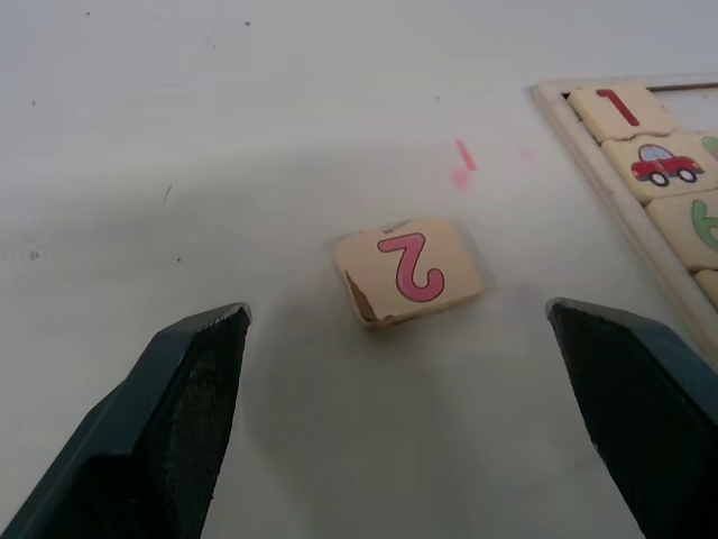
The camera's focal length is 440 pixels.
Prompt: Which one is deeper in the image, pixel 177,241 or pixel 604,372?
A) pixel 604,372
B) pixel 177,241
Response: B

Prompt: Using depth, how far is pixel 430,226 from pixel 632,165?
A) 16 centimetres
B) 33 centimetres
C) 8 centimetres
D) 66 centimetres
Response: C

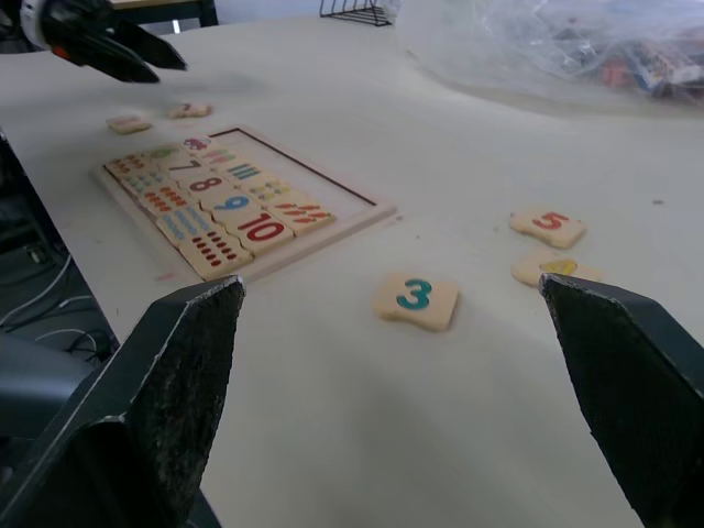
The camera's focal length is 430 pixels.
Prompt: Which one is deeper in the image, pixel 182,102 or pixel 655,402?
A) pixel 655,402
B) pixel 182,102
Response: B

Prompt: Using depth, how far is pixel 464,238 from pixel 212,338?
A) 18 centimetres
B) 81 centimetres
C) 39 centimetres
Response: A

